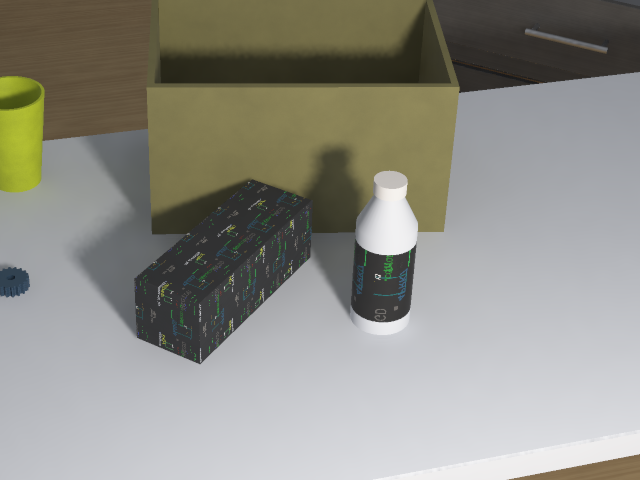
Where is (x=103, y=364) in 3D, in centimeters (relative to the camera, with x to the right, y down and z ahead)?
(-19.4, 11.2, 127.0)

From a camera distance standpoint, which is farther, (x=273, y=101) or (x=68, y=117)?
(x=68, y=117)

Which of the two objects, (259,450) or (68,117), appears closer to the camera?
(259,450)

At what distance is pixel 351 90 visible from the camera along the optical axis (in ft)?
4.459

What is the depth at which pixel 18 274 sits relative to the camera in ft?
4.450

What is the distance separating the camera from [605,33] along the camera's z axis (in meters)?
2.259

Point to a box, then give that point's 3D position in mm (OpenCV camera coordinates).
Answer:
[223,270], at (-87, 28, 1276)

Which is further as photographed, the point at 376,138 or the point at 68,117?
the point at 68,117

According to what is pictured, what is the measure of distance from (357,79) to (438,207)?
20.9cm

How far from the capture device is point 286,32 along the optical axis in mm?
1533

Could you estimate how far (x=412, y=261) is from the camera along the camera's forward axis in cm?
128.9

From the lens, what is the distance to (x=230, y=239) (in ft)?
4.319

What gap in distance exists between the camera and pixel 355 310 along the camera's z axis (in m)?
1.321

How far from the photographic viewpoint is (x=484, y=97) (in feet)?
5.575

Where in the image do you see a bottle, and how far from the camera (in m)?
[384, 258], 1.270 m

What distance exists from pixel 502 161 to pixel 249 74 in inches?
11.72

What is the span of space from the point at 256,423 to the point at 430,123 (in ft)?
1.182

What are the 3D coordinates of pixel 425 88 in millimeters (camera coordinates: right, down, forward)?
(102, -146, 1364)

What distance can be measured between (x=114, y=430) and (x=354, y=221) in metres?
0.371
